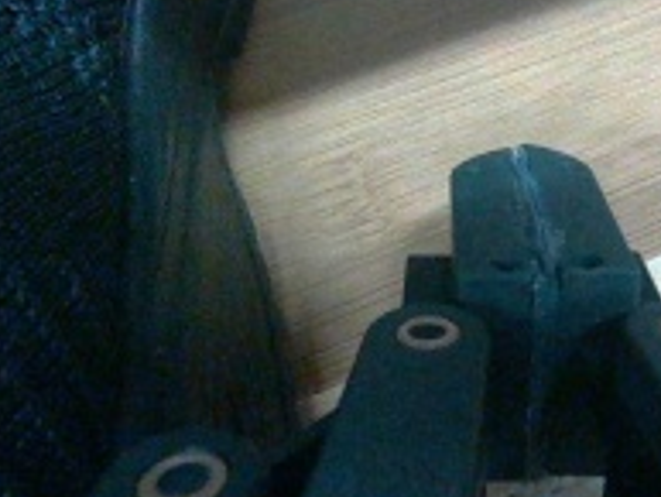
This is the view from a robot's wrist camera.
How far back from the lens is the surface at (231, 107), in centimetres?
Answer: ~14.3 cm
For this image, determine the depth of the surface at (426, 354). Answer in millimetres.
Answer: ~69 mm
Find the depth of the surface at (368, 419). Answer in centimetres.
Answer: ~6.2 cm
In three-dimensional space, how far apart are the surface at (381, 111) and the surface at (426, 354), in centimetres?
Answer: ~7.4 cm
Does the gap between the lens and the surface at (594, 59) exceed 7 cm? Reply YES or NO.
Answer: YES
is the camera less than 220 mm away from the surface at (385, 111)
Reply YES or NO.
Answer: YES
